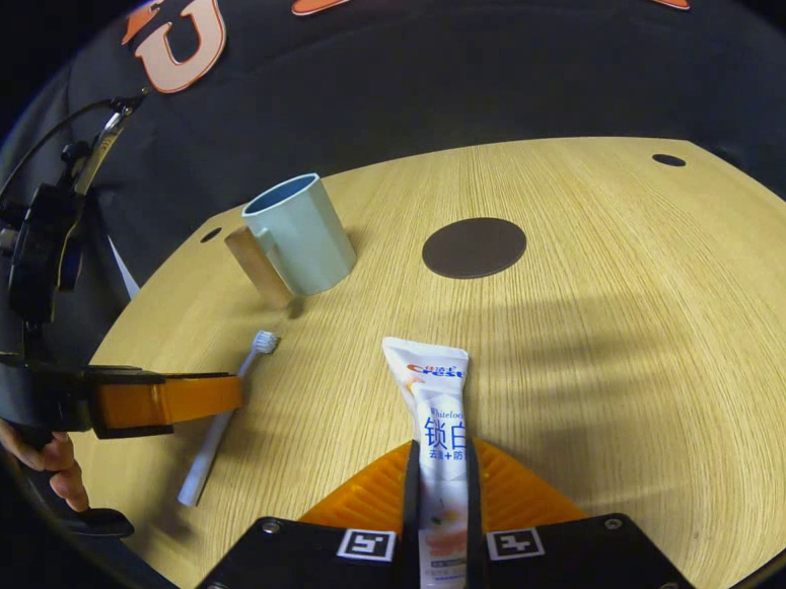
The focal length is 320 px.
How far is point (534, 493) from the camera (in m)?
0.09
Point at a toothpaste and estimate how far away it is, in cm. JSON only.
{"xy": [427, 366], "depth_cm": 15.9}
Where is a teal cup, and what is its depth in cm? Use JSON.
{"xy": [292, 219], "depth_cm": 21.7}
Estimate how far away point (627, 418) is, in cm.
13.9
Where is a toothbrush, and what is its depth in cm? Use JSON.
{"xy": [265, 341], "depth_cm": 23.0}
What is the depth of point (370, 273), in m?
0.28
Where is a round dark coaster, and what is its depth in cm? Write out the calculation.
Pixel: (472, 249)
Opposite edges: (423, 248), (524, 248)
Span in pixels = 524 - 423 = 101 px
Real span ≈ 8.9 cm
Depth = focal length · real span / span in pixels = 320 · 8.9 / 101 = 28.2 cm
